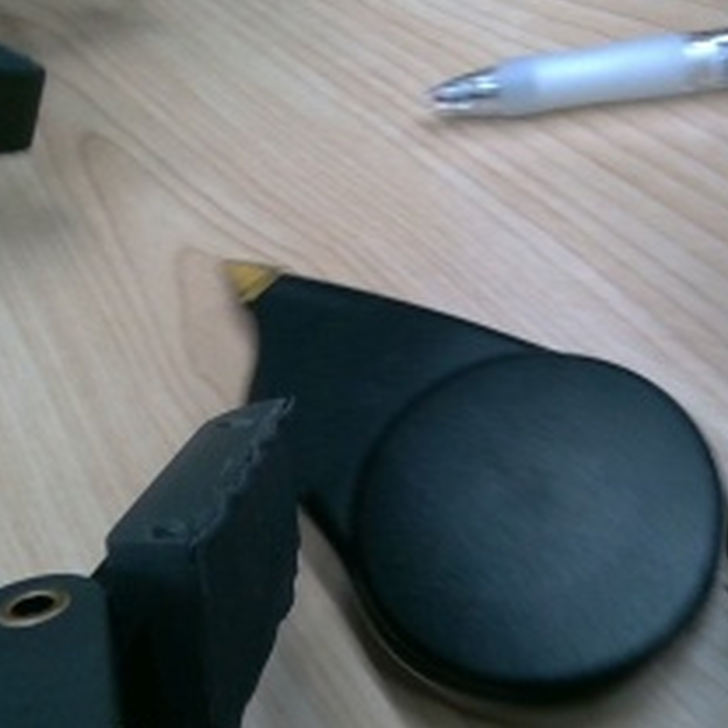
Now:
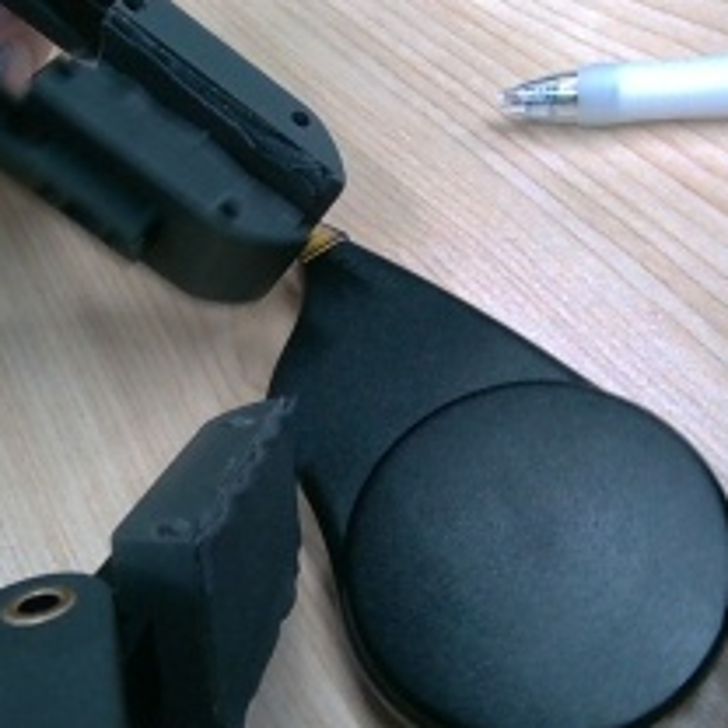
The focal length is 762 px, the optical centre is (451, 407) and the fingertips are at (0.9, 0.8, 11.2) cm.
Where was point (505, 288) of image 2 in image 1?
[432, 272]
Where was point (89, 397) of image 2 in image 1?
[53, 398]
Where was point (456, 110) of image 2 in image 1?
[390, 112]
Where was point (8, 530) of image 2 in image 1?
out of view
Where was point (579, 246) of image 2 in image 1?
[501, 229]
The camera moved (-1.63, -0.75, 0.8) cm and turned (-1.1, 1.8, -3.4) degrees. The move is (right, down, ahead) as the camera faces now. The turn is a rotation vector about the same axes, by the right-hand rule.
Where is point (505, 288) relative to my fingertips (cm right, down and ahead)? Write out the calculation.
Match in image 1: (432, 272)
Lens distortion: small
Without the rotation = (432, 272) rotated by (1.1, -1.8, 3.4) degrees = (416, 255)
Shift in x = 416 - 505 = -89 px
Pixels from centre = 416 - 451 = -35 px
Depth = (focal length * move right - pixels from centre * move ahead) / shift = (762 * (-1.63) - (-35) * 0.8) / (-89) = (-1242.06 - (-28)) / (-89) = -1214.06 / (-89) = 13.6 cm
Right of the camera = (x - centre x) * depth / focal length = (505 - 451) * 13.6 / 762 = 1.0 cm
Down from the camera = (y - centre y) * depth / focal length = (288 - 407) * 13.6 / 762 = -2.1 cm
Offset = (right, down, depth) - fingertips = (1.0, -2.1, 13.6) - (0.9, 0.8, 11.2) = (0.1, -2.9, 2.4) cm
Would closing now pinch that exact spot? no
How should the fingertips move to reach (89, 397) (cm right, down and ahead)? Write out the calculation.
Match in image 1: (53, 398)
Lens distortion: small
Without the rotation = (53, 398) rotated by (1.1, -1.8, 3.4) degrees = (23, 358)
Shift in x = 23 - 89 = -66 px
Pixels from centre = 23 - 451 = -428 px
Depth = (focal length * move right - pixels from centre * move ahead) / shift = (762 * (-1.63) - (-428) * 0.8) / (-66) = (-1242.06 - (-342.4)) / (-66) = -899.66 / (-66) = 13.6 cm
Right of the camera = (x - centre x) * depth / focal length = (89 - 451) * 13.6 / 762 = -6.5 cm
Down from the camera = (y - centre y) * depth / focal length = (397 - 407) * 13.6 / 762 = -0.2 cm
Offset = (right, down, depth) - fingertips = (-6.5, -0.2, 13.6) - (0.9, 0.8, 11.2) = (-7.4, -1.0, 2.4) cm
Would closing now pinch that exact spot? no
